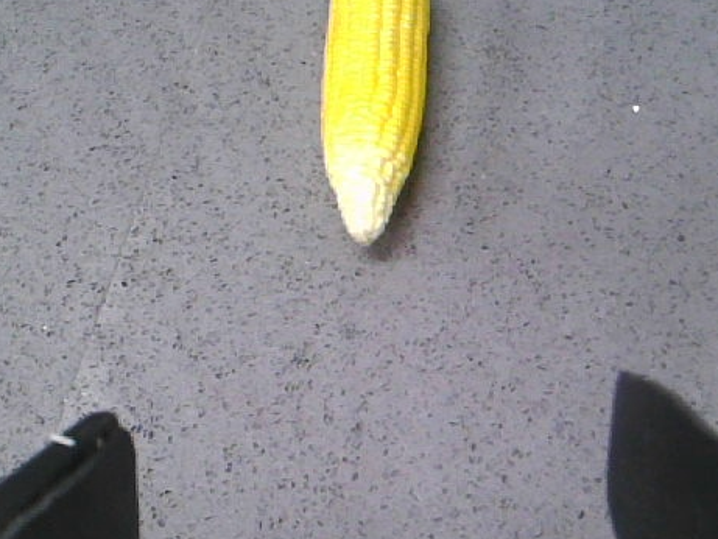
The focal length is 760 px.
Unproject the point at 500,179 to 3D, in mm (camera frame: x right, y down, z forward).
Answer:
(65, -41, 349)

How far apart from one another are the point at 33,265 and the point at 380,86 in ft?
0.54

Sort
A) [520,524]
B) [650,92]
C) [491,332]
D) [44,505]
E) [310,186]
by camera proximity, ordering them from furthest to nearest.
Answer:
[650,92], [310,186], [491,332], [520,524], [44,505]

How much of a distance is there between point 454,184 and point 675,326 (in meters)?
0.11

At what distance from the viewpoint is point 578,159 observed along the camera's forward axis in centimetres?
35.6

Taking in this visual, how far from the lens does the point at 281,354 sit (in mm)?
297

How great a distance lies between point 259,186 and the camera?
1.148 ft

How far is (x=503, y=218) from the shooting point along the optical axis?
0.34 metres

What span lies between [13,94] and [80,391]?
18.1cm

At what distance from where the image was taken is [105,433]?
0.342ft

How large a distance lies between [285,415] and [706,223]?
197mm

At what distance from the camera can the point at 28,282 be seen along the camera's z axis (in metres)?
0.32

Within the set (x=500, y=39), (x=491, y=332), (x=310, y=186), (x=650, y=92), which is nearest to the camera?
(x=491, y=332)

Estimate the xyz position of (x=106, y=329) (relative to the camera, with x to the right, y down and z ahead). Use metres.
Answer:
(-0.100, 0.024, 0.306)

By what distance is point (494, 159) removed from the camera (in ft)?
1.17

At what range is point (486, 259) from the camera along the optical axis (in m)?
0.32

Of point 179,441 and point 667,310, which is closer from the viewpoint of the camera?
point 179,441

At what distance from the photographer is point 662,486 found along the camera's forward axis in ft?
0.33

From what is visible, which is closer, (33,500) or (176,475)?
(33,500)

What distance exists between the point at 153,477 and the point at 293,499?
50 millimetres

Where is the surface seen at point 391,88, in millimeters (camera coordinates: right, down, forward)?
(14, -77, 325)

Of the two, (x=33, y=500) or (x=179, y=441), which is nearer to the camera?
(x=33, y=500)
